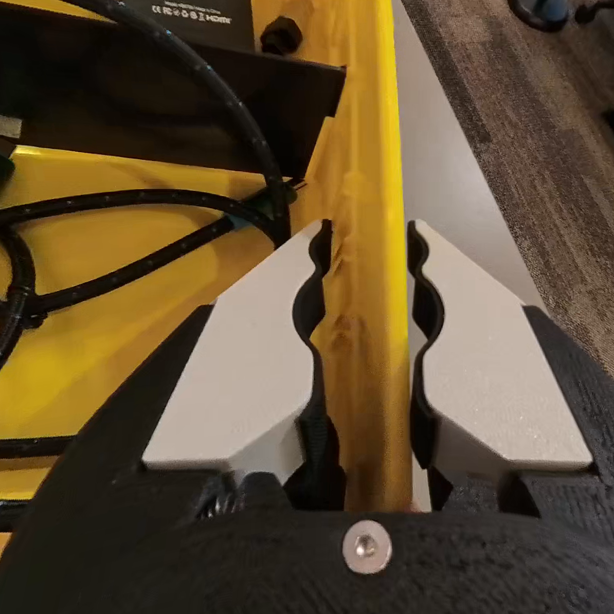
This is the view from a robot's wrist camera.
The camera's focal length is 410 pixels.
Need the closer of the black divider at (x=144, y=97) and the yellow bin at (x=358, y=86) to the camera. Answer: The yellow bin
Need the closer of the spot at pixel (x=331, y=364) and the spot at pixel (x=559, y=470) to the camera. Answer: The spot at pixel (x=559, y=470)
Need the closer of the spot at pixel (x=516, y=231) and the spot at pixel (x=336, y=160) to the camera. Answer: The spot at pixel (x=336, y=160)
